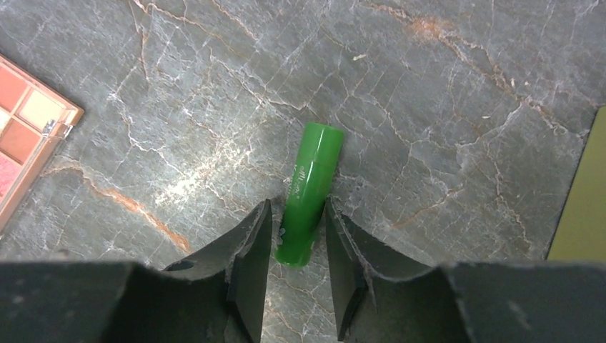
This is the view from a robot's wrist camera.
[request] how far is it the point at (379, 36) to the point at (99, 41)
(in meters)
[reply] 0.143
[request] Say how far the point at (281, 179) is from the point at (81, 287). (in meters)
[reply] 0.128
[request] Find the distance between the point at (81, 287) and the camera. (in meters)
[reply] 0.032
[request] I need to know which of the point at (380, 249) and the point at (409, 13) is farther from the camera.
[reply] point at (409, 13)
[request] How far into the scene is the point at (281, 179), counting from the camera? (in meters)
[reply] 0.159
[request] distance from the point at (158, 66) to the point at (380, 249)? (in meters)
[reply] 0.141
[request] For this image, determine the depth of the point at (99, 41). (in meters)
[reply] 0.158
